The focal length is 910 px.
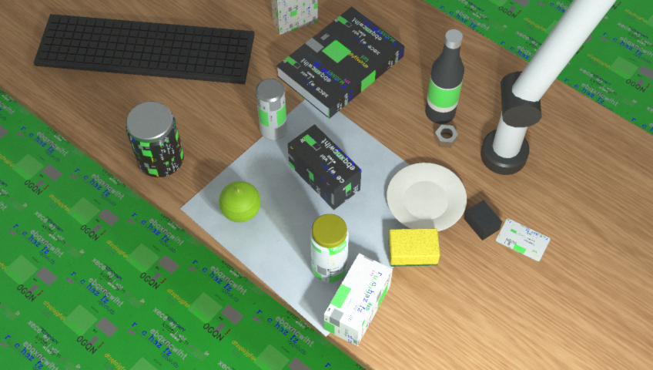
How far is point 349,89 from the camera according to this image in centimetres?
179.1

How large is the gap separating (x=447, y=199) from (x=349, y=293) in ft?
0.972

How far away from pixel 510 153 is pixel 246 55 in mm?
568

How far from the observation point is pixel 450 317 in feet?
5.206

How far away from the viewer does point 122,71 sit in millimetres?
1846

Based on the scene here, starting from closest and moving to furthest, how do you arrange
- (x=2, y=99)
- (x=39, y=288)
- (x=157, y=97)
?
1. (x=157, y=97)
2. (x=39, y=288)
3. (x=2, y=99)

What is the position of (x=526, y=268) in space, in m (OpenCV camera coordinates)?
(0.357, 0.149, 1.634)

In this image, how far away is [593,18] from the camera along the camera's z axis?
4.477 ft

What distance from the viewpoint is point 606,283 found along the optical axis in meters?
1.619

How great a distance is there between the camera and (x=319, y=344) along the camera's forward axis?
2.362 metres

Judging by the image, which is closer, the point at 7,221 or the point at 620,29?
the point at 7,221

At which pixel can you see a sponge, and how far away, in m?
(413, 247), 1.609 m

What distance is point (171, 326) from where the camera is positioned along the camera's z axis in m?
2.389

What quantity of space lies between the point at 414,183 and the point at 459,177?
0.087 metres

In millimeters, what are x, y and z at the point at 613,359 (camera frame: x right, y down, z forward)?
(486, 295, 1548)

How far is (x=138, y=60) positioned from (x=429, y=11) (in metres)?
0.616

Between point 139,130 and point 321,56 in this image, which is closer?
point 139,130

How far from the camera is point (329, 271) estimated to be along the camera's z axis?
1575mm

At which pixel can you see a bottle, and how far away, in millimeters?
[446,81], 1672 millimeters
